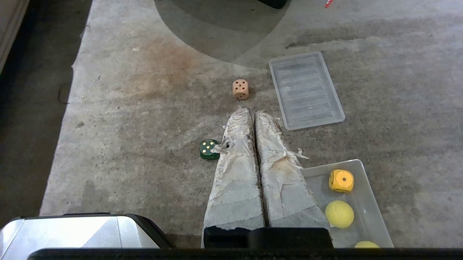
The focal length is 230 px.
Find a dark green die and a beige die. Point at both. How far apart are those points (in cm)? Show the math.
Dark green die: at (208, 149), depth: about 66.5 cm
Beige die: at (240, 89), depth: about 73.4 cm
Difference across the image: about 20.8 cm
Depth difference = 73.4 - 66.5 = 6.9 cm
Distance = sqrt(difference across the image^2 + depth difference^2) = sqrt(20.8^2 + 6.9^2) = 21.9 cm
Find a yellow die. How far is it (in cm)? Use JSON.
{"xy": [341, 180], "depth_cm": 59.4}
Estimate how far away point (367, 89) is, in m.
0.75
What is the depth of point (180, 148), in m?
0.73
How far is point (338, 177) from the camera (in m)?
0.60
